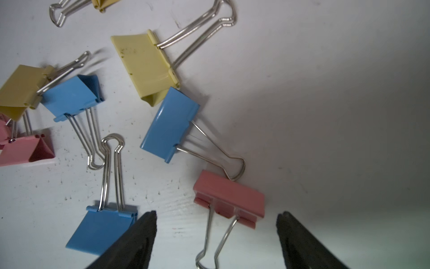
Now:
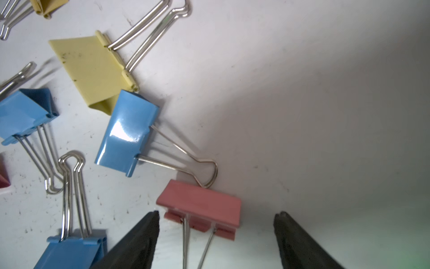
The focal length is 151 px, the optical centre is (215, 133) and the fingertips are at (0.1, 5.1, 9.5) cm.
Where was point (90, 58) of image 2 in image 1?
[142, 54]
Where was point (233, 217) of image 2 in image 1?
[257, 208]
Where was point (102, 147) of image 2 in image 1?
[147, 135]
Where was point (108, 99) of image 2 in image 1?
[155, 93]
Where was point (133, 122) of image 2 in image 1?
[176, 116]
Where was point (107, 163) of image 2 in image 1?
[149, 149]
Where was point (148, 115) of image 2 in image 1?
[190, 111]
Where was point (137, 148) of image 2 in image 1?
[177, 139]
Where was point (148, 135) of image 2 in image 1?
[187, 129]
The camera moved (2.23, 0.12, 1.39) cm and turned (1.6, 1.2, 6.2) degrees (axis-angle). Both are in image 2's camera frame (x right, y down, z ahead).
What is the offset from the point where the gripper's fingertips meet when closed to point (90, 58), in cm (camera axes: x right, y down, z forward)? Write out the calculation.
Same point in image 1: (142, 54)
Lens distortion: small
With the camera's turn undone = (142, 54) rotated by (-1.6, -1.2, -6.2) degrees = (131, 67)
Disparity in x = 131 - 90 = 41 px
Pixels from centre = 131 - 215 = -84 px
Depth = (focal length * move right - pixels from centre * move ahead) / disparity = (151 * 2.23 - (-84) * 1.39) / 41 = (336.73 - (-116.76)) / 41 = 453.49 / 41 = 11.1 cm
Right of the camera ~ -9.3 cm
Down from the camera ~ -5.2 cm
From the fingertips = (right, down, depth) - fingertips = (-9.3, -5.2, 11.1) - (0.1, 5.1, 9.5) = (-9.4, -10.3, 1.6) cm
Between the fingers? no
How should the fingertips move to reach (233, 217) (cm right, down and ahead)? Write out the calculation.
Same point in image 1: (257, 208)
Lens distortion: small
With the camera's turn undone = (257, 208) rotated by (-1.6, -1.2, -6.2) degrees = (262, 208)
Disparity in x = 262 - 233 = 29 px
Pixels from centre = 262 - 215 = 47 px
Depth = (focal length * move right - pixels from centre * move ahead) / disparity = (151 * 2.23 - 47 * 1.39) / 29 = (336.73 - 65.33) / 29 = 271.4 / 29 = 9.4 cm
Right of the camera ~ 1.1 cm
Down from the camera ~ 4.9 cm
From the fingertips = (right, down, depth) - fingertips = (1.1, 4.9, 9.4) - (0.1, 5.1, 9.5) = (1.0, -0.2, -0.1) cm
Between the fingers? yes
